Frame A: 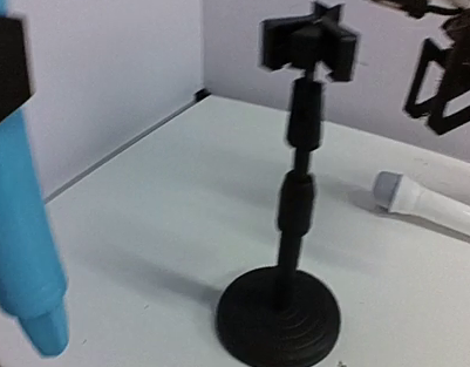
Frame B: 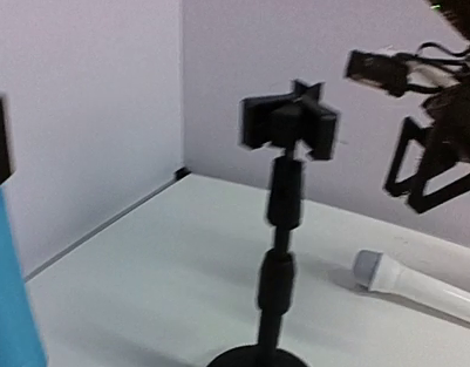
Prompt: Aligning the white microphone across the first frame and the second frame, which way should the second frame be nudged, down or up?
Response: up

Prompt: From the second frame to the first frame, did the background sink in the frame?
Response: no

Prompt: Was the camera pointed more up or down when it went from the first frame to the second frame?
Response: up

